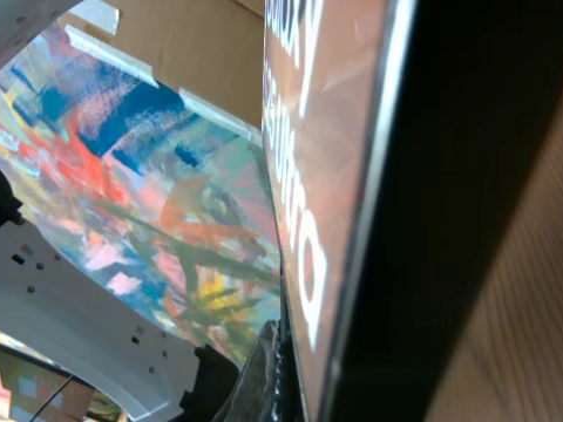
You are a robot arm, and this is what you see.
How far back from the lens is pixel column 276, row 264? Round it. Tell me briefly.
Approximately 1.11 m.
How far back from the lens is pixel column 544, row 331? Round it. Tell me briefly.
Approximately 0.24 m.
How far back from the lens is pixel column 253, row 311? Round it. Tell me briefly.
Approximately 1.29 m.
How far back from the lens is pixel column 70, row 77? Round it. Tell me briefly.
Approximately 0.80 m.
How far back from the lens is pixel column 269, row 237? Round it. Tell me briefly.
Approximately 1.04 m.
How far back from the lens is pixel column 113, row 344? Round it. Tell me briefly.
Approximately 0.29 m.
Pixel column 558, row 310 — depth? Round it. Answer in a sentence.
The camera is 0.23 m from pixel column 558, row 310.
